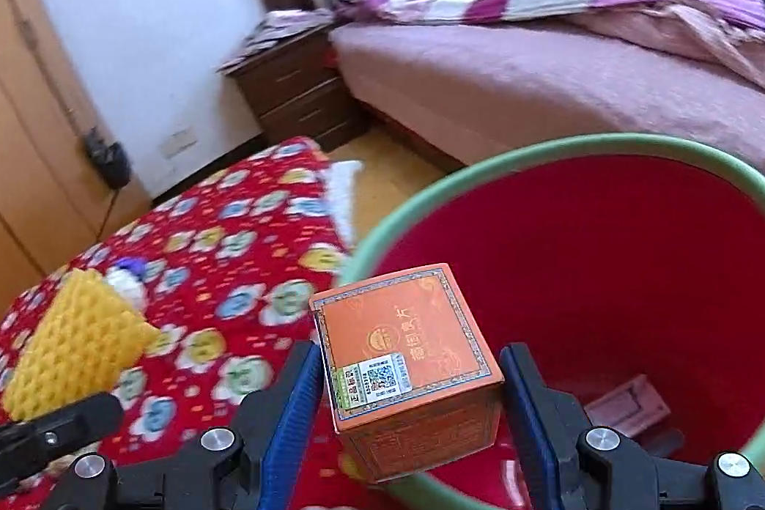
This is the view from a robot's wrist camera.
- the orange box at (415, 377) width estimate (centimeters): 4
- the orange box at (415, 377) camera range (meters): 0.11
